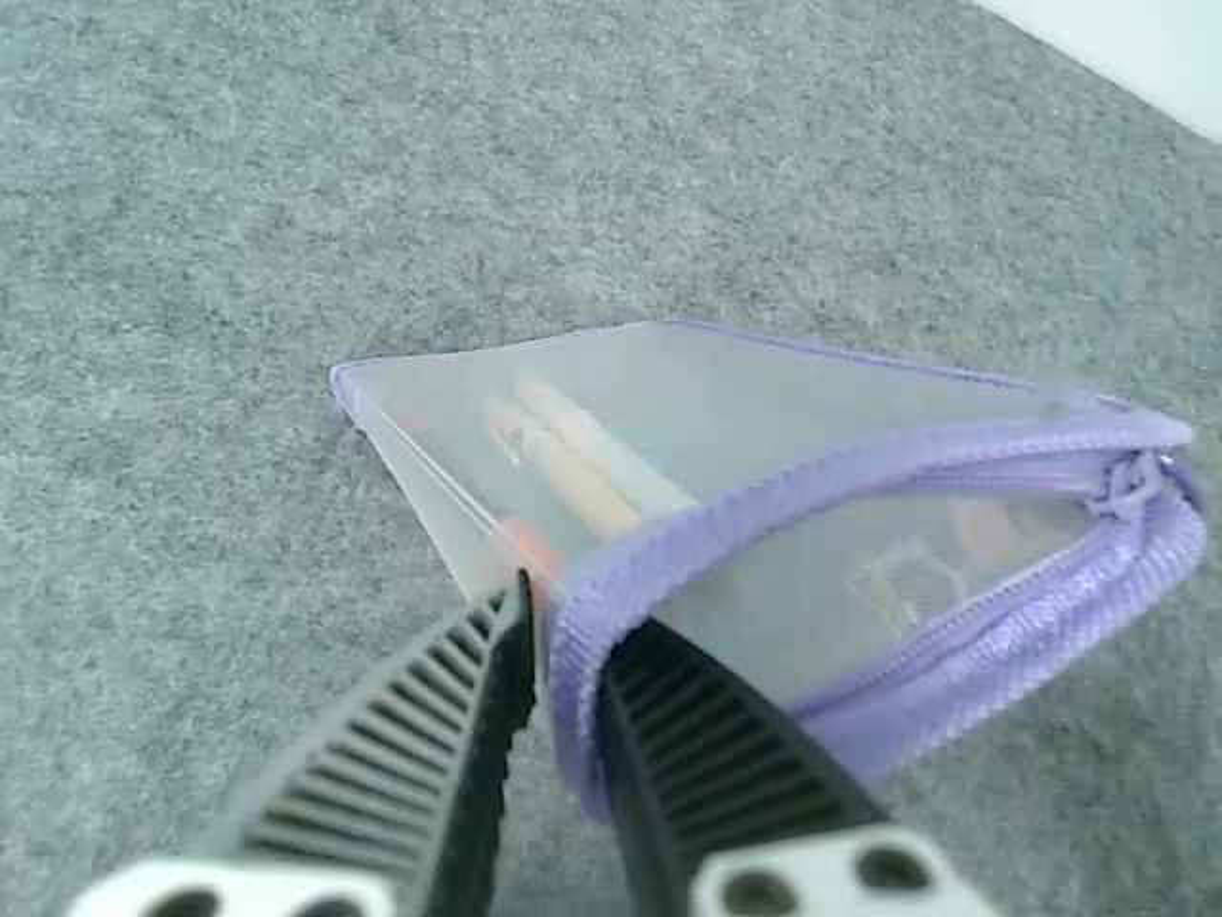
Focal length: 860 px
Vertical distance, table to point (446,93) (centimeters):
0.0
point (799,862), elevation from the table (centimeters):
20.6
